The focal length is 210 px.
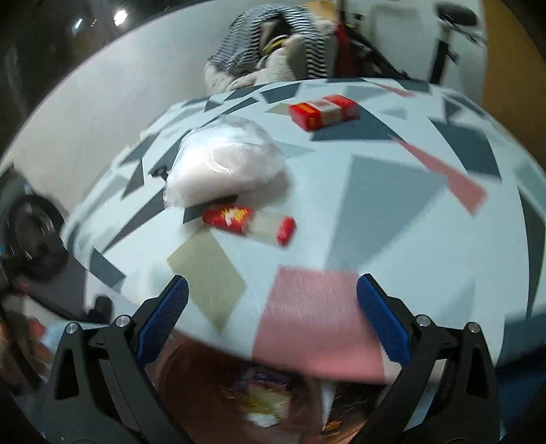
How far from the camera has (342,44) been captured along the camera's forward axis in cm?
62.7

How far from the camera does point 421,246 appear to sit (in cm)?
12.6

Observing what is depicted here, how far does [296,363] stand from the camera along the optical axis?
0.109 m

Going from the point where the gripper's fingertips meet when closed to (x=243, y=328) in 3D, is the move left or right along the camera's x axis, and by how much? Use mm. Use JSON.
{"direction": "left", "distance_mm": 21}

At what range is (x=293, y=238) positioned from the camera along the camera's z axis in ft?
0.530

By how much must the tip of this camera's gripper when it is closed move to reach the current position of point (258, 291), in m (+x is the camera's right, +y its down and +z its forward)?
(-0.011, 0.014, 0.011)

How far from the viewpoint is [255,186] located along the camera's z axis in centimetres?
19.6

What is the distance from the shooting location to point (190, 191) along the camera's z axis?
165mm

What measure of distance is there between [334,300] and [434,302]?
0.070m

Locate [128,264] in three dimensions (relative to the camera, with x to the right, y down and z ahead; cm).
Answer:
(-15.9, 5.0, 18.7)

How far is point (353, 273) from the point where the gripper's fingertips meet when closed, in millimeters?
53

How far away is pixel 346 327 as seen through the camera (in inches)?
4.34

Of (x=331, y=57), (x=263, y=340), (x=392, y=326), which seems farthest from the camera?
(x=331, y=57)

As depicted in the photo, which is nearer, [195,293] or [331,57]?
[195,293]

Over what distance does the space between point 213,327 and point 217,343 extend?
13 mm

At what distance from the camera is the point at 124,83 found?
0.712 metres

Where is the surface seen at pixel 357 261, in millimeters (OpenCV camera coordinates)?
(59, 29, 136)

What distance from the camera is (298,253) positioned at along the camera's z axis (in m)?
0.152

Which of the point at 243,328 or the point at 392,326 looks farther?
the point at 243,328

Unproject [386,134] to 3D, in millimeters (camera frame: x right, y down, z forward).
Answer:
(145, -109, 225)

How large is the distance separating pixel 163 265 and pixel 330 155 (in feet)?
0.675

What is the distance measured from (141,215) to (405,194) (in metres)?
0.301

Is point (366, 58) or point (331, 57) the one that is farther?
point (366, 58)

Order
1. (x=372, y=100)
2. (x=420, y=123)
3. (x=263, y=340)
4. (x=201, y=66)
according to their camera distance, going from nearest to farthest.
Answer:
1. (x=263, y=340)
2. (x=420, y=123)
3. (x=372, y=100)
4. (x=201, y=66)

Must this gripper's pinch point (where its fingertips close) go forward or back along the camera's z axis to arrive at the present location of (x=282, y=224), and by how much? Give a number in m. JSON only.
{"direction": "forward", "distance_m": 0.035}

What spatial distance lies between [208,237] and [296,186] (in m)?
0.095

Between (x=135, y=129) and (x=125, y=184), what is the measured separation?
878 millimetres
